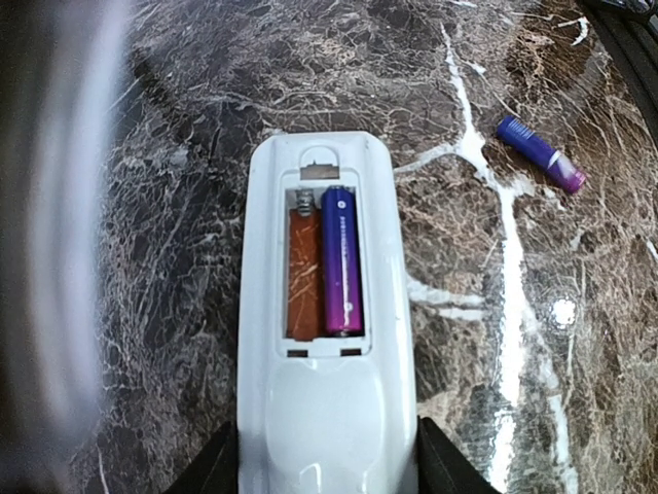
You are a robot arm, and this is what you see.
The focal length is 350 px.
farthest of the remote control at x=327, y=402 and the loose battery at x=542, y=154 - the loose battery
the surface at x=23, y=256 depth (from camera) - 6.0 in
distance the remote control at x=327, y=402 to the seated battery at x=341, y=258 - 1.5 in
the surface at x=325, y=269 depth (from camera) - 3.9 in
